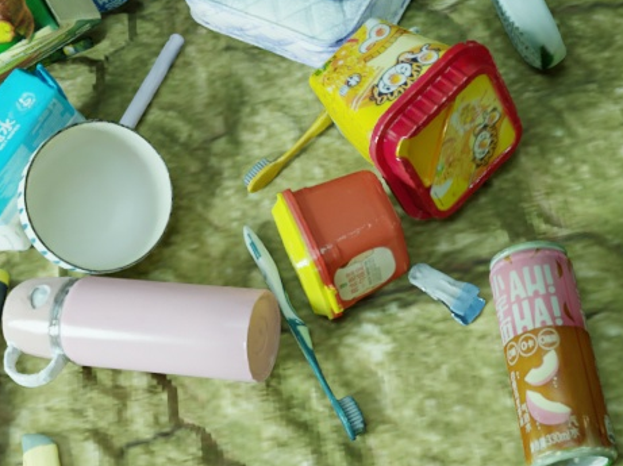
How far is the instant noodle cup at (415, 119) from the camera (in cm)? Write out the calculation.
Edges: (362, 25), (487, 179)
Actual size across the view ≈ 14.7 cm
Size in the image = sqrt((487 - 362)^2 + (179 - 25)^2) = 198 px
Focal length ≈ 1240 px
Depth = focal length * actual size / size in the image = 1240 * 14.7 / 198 = 92.1 cm
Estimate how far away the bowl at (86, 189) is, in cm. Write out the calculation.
Edges: (19, 197), (172, 197)
Actual size across the view ≈ 11.8 cm
Size in the image = 172 - 19 = 153 px
Depth = focal length * actual size / size in the image = 1240 * 11.8 / 153 = 95.6 cm
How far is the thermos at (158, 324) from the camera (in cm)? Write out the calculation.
Edges: (2, 331), (281, 326)
Actual size across the view ≈ 20.1 cm
Size in the image = sqrt((281 - 2)^2 + (331 - 326)^2) = 279 px
Depth = focal length * actual size / size in the image = 1240 * 20.1 / 279 = 89.3 cm
